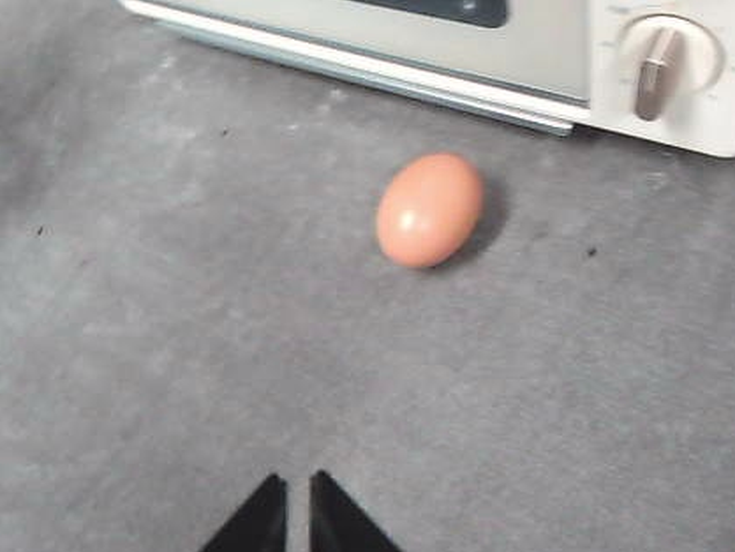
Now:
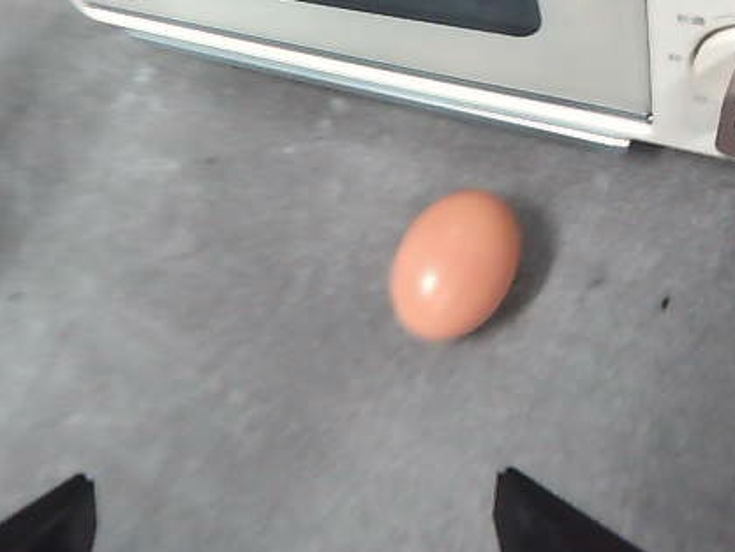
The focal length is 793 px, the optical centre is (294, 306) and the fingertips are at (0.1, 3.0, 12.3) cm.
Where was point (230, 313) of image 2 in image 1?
[233, 249]
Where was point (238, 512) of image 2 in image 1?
[232, 401]
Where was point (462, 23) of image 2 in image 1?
[444, 16]
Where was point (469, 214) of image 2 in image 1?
[443, 168]
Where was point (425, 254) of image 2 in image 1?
[405, 199]
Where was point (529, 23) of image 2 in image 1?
[497, 17]
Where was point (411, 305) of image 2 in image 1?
[391, 239]
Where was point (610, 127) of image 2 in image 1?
[556, 112]
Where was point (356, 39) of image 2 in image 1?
[359, 31]
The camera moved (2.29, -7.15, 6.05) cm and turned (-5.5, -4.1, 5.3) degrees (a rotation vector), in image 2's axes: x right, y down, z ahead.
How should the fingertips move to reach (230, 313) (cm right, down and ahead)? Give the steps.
Match in image 1: (233, 249)
Lens distortion: small
Corrected for the turn = (233, 249) rotated by (5.5, 4.1, -5.3) degrees = (281, 175)
Parallax in y = 175 - 313 = -138 px
Pixels from centre = 175 - 306 = -131 px
Depth = (focal length * move down - pixels from centre * move ahead) / parallax = (793 * (-7.15) - (-131) * 6.05) / (-138) = (-5669.95 - (-792.55)) / (-138) = -4877.4 / (-138) = 35.3 cm
Right of the camera = (x - centre x) * depth / focal length = (230 - 294) * 35.3 / 793 = -2.8 cm
Down from the camera = (y - centre y) * depth / focal length = (313 - 306) * 35.3 / 793 = 0.3 cm
From the fingertips = (right, down, depth) - fingertips = (-2.8, 0.3, 35.3) - (0.1, 3.0, 12.3) = (-2.9, -2.7, 23.0) cm
Is that point where the fingertips would close? no
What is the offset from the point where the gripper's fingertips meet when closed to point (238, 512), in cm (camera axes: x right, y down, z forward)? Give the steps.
Match in image 1: (232, 401)
Lens distortion: small
Corrected for the turn = (232, 401) rotated by (5.5, 4.1, -5.3) degrees = (295, 327)
Parallax in y = 327 - 512 = -185 px
Pixels from centre = 327 - 306 = 21 px
Depth = (focal length * move down - pixels from centre * move ahead) / parallax = (793 * (-7.15) - 21 * 6.05) / (-185) = (-5669.95 - 127.05) / (-185) = -5797 / (-185) = 31.3 cm
Right of the camera = (x - centre x) * depth / focal length = (238 - 294) * 31.3 / 793 = -2.2 cm
Down from the camera = (y - centre y) * depth / focal length = (512 - 306) * 31.3 / 793 = 8.1 cm
From the fingertips = (right, down, depth) - fingertips = (-2.2, 8.1, 31.3) - (0.1, 3.0, 12.3) = (-2.3, 5.1, 19.0) cm
Is that point where the fingertips would close? no
